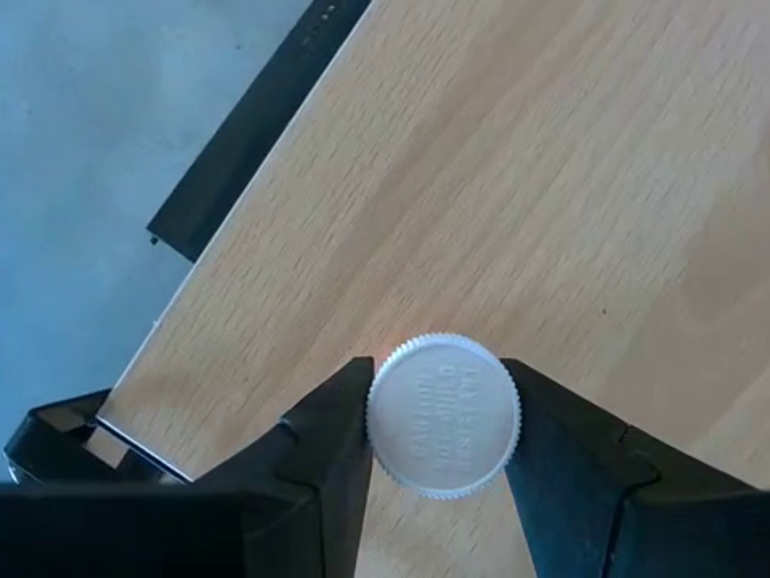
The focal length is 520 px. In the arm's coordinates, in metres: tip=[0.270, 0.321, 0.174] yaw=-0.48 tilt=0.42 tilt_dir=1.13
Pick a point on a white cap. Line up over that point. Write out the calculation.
White cap: at (441, 413)
Spot straight below the gripper: (444, 384)
Error right in the picture ≈ -0.002 m
Error up in the picture ≈ -0.002 m
Picture right, in the arm's axes = (cos(yaw), sin(yaw)) = (cos(-0.48), sin(-0.48)) = (0.887, -0.462)
Picture up, in the arm's axes = (-sin(yaw), cos(yaw)) = (0.462, 0.887)
Move = error right × picture right + error up × picture up = -0.002 × (0.887, -0.462) + (-0.002) × (0.462, 0.887) = (-0.003, -0.001) m
Goal = tip + move = (0.270, 0.321) + (-0.003, -0.001) = (0.267, 0.320) m
Length of the move = √((-0.003)² + (-0.001)²) = 0.003 m
Lined up before moving (within 0.02 m)? 0.003 < 0.02, so yes
